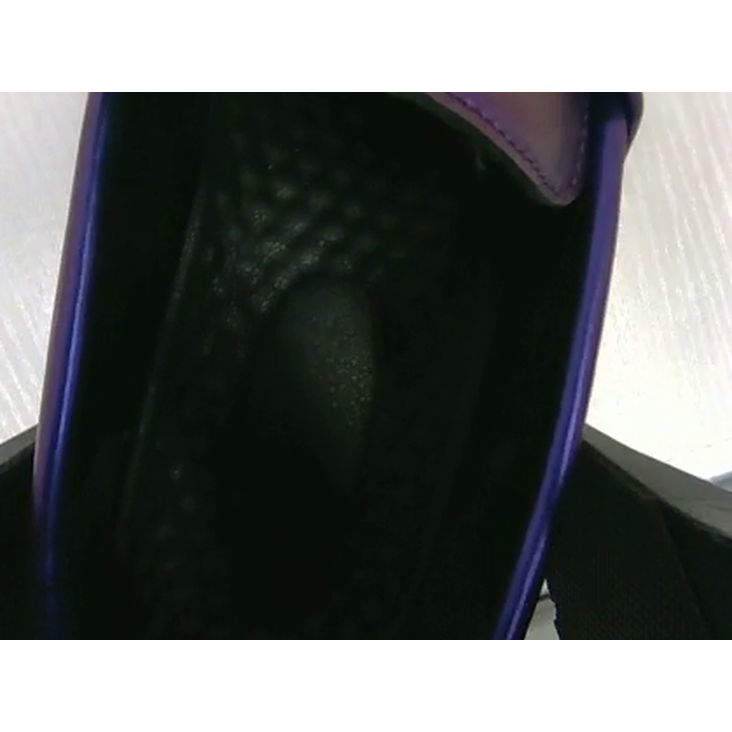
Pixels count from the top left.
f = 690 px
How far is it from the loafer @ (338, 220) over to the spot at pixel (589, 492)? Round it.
7 centimeters
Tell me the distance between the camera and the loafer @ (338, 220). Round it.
13 centimeters
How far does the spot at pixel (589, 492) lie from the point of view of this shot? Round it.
11 centimeters
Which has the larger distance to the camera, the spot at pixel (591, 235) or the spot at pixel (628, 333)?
the spot at pixel (628, 333)
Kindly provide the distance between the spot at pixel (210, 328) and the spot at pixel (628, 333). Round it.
11 centimeters
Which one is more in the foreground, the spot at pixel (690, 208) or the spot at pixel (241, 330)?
the spot at pixel (241, 330)
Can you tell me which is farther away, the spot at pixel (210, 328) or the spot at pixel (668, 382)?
the spot at pixel (668, 382)
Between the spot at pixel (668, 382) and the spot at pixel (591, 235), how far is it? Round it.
10 centimeters
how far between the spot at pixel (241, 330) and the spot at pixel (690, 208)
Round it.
12 centimeters
